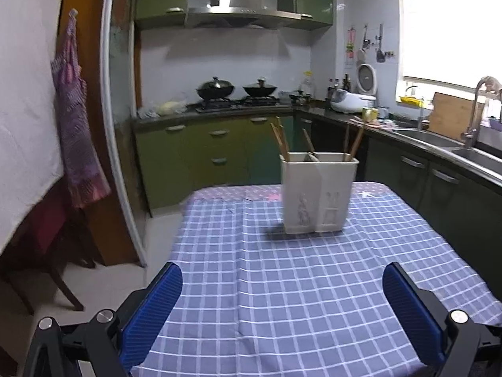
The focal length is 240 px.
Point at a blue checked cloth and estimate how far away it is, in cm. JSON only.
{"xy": [278, 322], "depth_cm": 31.3}
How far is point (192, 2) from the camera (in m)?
1.592
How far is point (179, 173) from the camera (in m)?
1.773
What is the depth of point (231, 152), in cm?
187.8
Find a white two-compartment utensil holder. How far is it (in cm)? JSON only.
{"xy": [315, 189], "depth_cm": 46.3}
